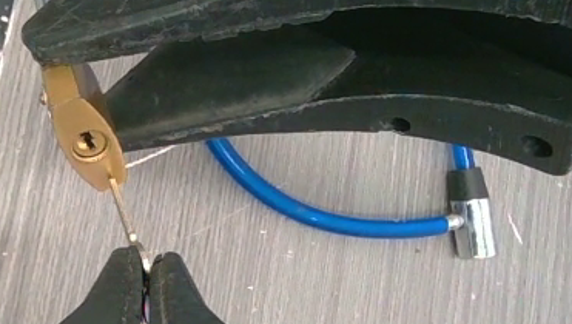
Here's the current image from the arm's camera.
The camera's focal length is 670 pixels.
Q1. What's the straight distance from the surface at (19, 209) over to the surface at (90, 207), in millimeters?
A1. Around 39 mm.

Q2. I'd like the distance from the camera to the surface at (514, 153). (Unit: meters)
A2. Around 0.169 m.

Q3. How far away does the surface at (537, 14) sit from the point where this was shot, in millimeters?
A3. Around 133 mm.

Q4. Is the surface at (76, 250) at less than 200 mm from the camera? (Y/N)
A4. N.

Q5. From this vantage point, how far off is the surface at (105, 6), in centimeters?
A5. Around 14.8 cm.

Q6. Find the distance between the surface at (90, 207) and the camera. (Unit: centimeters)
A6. Around 35.9 cm.

